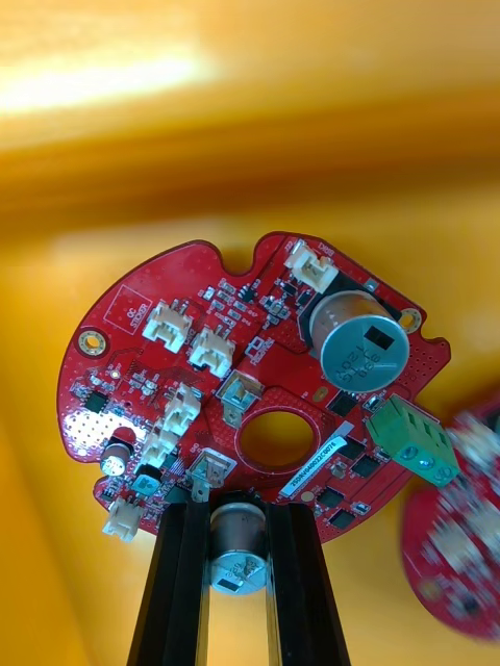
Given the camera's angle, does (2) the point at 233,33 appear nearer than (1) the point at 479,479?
Yes

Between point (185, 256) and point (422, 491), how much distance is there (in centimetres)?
8.8

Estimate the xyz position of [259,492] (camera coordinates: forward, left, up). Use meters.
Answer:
(0.108, -0.005, -0.045)

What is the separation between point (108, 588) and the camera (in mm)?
144

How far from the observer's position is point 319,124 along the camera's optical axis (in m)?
0.091

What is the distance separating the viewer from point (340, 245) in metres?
0.100

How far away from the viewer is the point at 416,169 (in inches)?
3.67

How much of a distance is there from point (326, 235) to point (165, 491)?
0.078 m

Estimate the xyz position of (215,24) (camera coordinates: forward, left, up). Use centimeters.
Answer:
(8.6, 0.5, 6.3)

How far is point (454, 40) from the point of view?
0.085 m

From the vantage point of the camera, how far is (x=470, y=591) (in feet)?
0.387

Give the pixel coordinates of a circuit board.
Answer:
(259, 389)

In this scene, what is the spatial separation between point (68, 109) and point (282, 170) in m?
0.051

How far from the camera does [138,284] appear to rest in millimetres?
86

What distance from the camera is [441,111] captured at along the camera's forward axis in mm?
89

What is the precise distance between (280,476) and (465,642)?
10.9 cm
